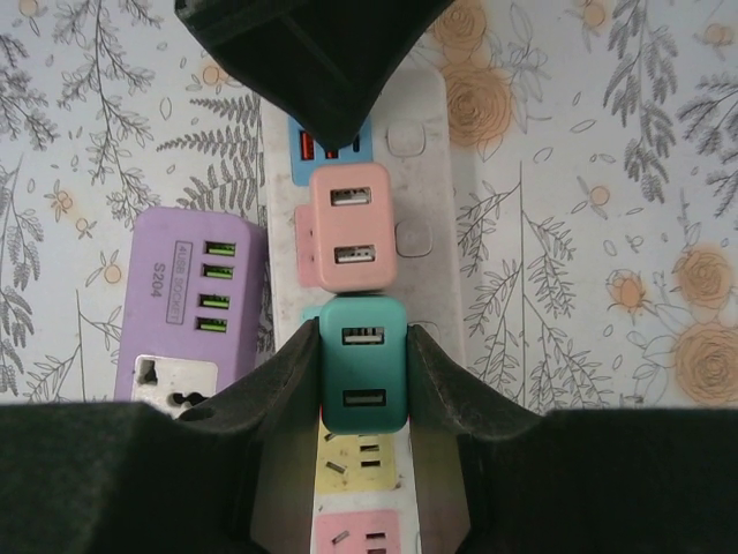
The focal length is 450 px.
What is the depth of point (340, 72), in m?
0.144
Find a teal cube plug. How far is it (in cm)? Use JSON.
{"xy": [362, 328], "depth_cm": 13.2}
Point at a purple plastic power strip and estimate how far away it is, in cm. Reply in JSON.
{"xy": [178, 248], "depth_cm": 18.5}
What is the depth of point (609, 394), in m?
0.216
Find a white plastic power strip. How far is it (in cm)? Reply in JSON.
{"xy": [408, 118], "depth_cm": 18.8}
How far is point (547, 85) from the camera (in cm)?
22.1
